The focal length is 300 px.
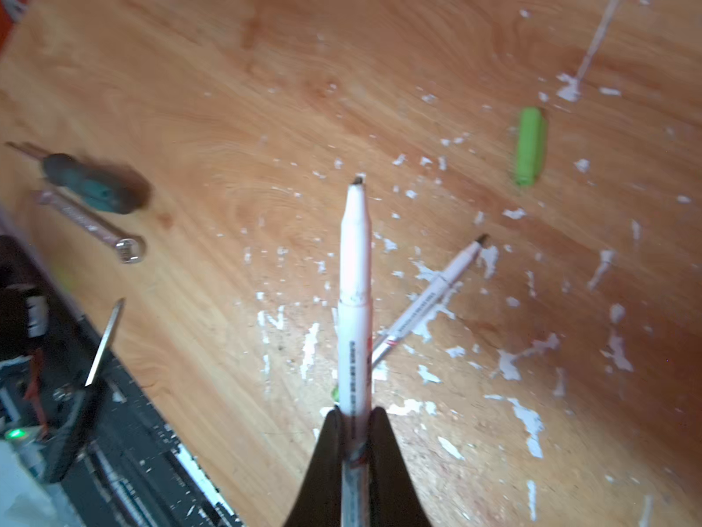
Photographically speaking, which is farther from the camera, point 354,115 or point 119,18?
point 119,18

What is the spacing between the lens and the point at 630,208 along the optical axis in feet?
0.53

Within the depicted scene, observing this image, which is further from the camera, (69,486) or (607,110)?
(69,486)

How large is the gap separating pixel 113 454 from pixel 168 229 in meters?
0.19

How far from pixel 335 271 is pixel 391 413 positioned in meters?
0.09

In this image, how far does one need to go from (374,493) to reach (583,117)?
0.700ft

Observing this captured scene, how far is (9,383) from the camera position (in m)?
0.28

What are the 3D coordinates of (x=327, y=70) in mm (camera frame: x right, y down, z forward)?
(-19, -140, 226)

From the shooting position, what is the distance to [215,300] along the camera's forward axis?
0.24 m

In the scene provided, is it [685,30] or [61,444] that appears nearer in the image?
[685,30]

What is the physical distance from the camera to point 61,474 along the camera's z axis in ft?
0.84

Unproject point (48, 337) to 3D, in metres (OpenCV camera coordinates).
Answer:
(-0.285, 0.065, 0.285)

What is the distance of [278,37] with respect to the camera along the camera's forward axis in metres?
0.24

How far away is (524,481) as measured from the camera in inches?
6.60

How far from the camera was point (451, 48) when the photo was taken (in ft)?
0.65

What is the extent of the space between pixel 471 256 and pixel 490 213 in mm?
29

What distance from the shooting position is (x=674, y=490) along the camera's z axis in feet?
0.49
